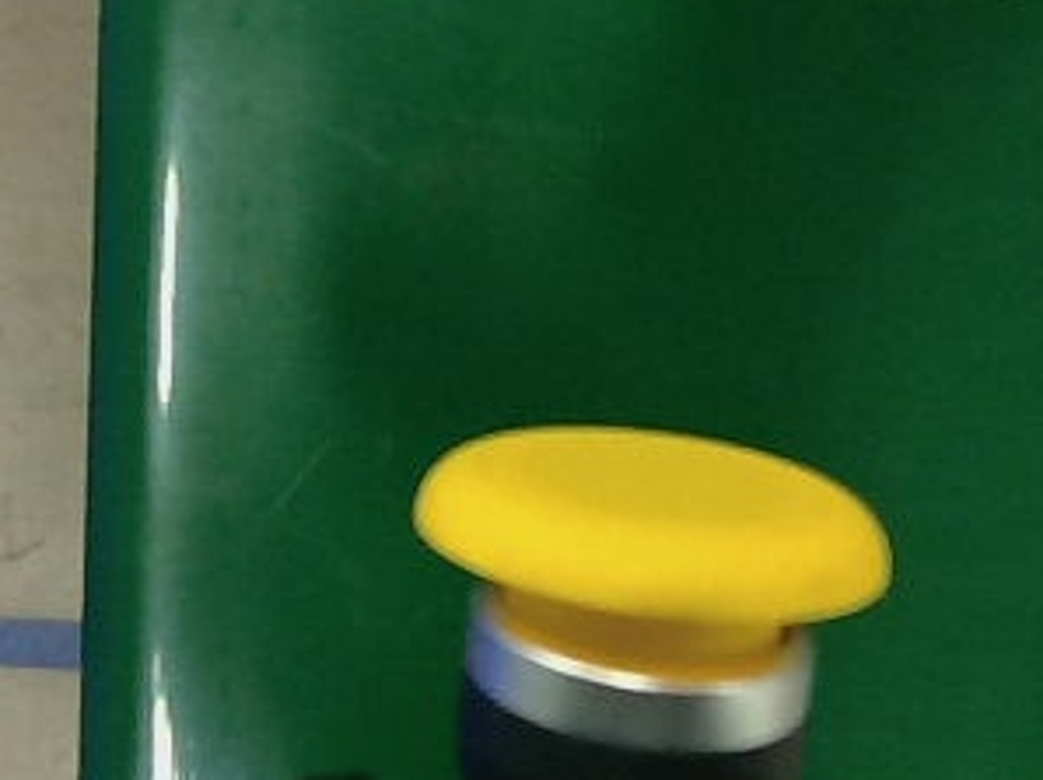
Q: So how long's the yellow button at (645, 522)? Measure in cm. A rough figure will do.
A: approximately 4 cm
